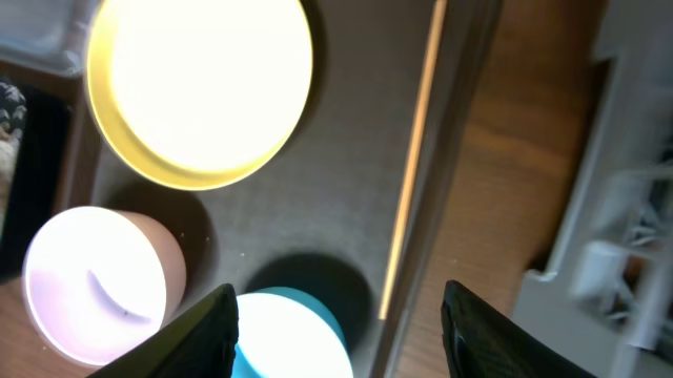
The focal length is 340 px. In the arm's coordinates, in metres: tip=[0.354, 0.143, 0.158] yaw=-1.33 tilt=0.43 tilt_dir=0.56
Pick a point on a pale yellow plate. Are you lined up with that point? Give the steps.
Pale yellow plate: pixel (200, 63)
Where the gripper would land: (365, 228)
Offset right in the image ≈ -0.131 m
Offset up in the image ≈ 0.128 m
Image right, in the arm's axes = (cos(yaw), sin(yaw)) = (cos(-1.33), sin(-1.33)) = (0.238, -0.971)
Image up, in the arm's axes = (-sin(yaw), cos(yaw)) = (0.971, 0.238)
Move = offset right × image right + offset up × image up = -0.131 × (0.238, -0.971) + 0.128 × (0.971, 0.238) = (0.093, 0.158) m
Target = tip + move = (0.354, 0.143) + (0.093, 0.158) = (0.447, 0.301) m
Length of the move = √(0.093² + 0.158²) = 0.183 m
Lined up (within 0.02 m)? 0.183 ≥ 0.02, so no
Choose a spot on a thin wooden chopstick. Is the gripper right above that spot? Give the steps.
Thin wooden chopstick: pixel (412, 176)
Where the gripper would land: (365, 228)
Offset right in the image ≈ 0.034 m
Offset up in the image ≈ 0.039 m
Image right, in the arm's axes = (cos(yaw), sin(yaw)) = (cos(-1.33), sin(-1.33)) = (0.238, -0.971)
Image up, in the arm's axes = (-sin(yaw), cos(yaw)) = (0.971, 0.238)
Move = offset right × image right + offset up × image up = 0.034 × (0.238, -0.971) + 0.039 × (0.971, 0.238) = (0.046, -0.024) m
Target = tip + move = (0.354, 0.143) + (0.046, -0.024) = (0.400, 0.119) m
Length of the move = √(0.046² + (-0.024)²) = 0.052 m
Lined up (within 0.02 m)? 0.052 ≥ 0.02, so no
